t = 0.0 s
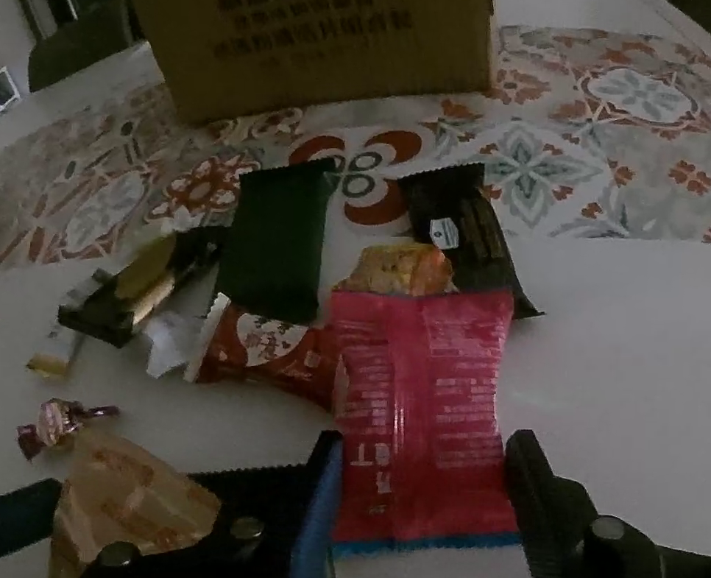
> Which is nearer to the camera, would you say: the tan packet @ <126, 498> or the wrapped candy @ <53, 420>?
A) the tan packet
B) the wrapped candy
A
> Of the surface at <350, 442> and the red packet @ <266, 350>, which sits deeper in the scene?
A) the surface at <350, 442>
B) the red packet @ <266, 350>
B
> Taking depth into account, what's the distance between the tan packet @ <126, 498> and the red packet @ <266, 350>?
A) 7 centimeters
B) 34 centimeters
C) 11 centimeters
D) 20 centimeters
A
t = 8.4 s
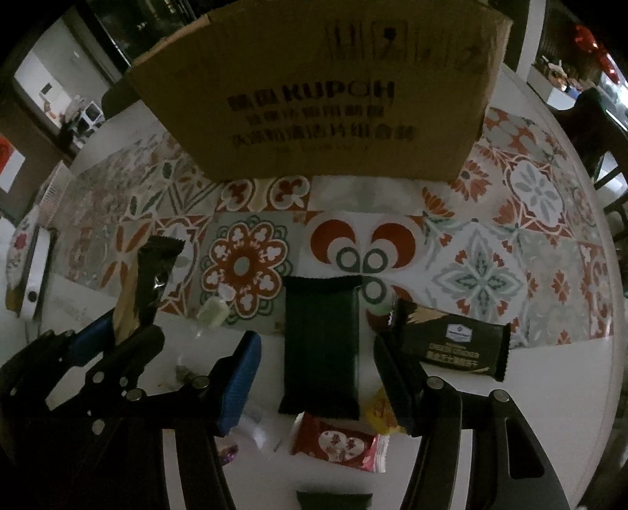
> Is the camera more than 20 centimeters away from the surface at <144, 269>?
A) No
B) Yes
A
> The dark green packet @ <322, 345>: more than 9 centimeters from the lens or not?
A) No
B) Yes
B
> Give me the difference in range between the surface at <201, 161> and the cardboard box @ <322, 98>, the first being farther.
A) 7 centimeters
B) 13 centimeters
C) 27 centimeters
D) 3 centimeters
A
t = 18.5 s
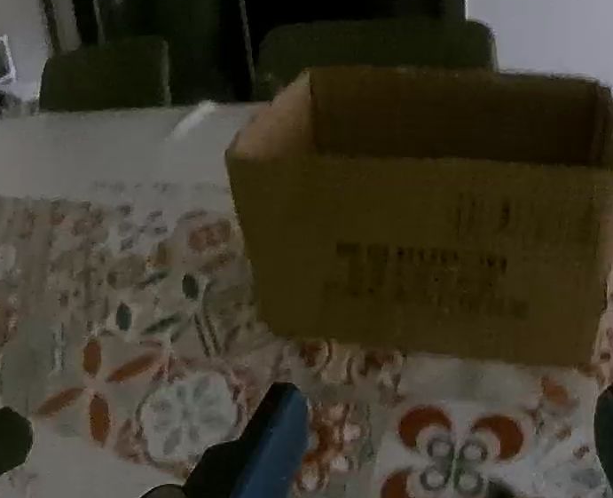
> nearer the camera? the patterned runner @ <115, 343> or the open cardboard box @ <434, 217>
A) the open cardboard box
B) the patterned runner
A
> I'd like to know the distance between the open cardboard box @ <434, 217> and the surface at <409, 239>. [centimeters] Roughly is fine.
2 centimeters.
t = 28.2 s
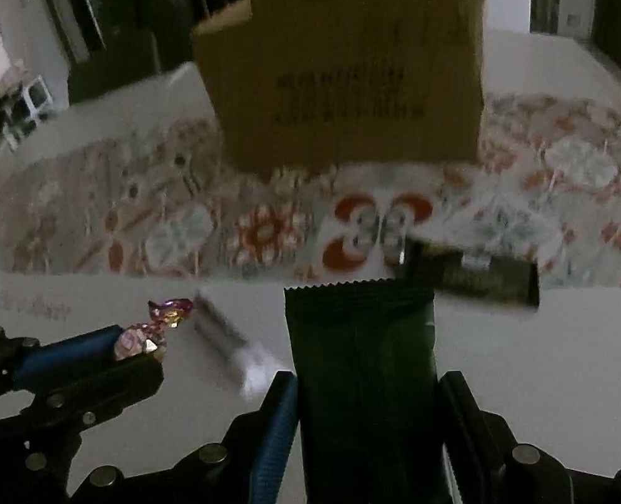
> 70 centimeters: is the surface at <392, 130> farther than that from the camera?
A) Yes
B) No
B
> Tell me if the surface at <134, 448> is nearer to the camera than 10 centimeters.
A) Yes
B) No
B
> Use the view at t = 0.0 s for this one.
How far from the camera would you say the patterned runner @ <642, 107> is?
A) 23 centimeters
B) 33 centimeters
A
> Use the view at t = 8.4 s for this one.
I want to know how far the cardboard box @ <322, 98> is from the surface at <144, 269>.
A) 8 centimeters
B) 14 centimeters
B
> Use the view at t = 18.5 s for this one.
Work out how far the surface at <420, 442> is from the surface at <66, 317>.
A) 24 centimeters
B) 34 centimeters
B
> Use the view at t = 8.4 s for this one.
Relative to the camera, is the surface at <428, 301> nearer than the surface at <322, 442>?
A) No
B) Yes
A
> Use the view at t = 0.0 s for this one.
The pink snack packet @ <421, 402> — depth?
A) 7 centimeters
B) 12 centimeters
B
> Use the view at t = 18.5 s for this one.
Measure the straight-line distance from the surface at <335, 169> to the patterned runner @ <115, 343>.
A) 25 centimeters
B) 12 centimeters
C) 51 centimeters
A
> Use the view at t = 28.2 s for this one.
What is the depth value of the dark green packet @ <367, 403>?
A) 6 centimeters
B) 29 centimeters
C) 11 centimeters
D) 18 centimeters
C
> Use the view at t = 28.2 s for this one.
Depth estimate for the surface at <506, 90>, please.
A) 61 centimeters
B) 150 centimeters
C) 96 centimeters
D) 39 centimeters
D
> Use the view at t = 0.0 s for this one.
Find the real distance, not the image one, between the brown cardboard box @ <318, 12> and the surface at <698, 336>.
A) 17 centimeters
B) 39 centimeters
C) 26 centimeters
C
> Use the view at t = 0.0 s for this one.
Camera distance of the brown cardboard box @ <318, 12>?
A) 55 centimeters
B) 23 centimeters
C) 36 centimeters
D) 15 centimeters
B
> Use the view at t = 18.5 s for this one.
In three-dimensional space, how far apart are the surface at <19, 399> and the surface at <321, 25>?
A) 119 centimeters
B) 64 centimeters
B
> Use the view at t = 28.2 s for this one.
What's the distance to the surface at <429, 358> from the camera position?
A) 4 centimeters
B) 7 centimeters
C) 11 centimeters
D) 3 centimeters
C
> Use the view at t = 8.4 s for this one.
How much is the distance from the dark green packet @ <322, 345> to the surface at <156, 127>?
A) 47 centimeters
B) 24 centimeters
A
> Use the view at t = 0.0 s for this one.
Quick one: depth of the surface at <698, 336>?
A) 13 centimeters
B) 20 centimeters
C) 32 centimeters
A
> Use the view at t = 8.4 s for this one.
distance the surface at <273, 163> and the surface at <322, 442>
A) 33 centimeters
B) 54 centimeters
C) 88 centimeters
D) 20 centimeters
D
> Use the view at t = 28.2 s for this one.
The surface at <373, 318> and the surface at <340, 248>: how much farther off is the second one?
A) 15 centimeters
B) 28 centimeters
A
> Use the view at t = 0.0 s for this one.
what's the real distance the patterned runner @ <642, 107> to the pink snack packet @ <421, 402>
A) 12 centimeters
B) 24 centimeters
B
